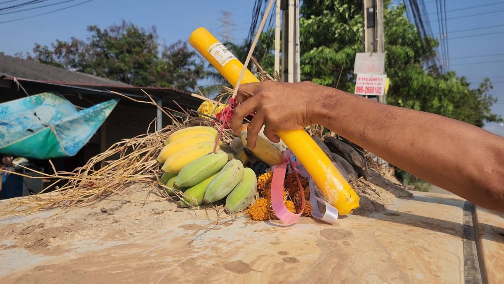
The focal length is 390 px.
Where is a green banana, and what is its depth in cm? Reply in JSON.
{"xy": [201, 169], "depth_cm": 55.9}
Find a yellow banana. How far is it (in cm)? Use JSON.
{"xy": [183, 145], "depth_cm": 62.0}
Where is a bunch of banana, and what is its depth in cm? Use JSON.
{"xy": [208, 169], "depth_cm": 56.6}
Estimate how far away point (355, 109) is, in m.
0.39
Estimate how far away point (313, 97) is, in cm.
41.8
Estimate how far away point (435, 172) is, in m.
0.35
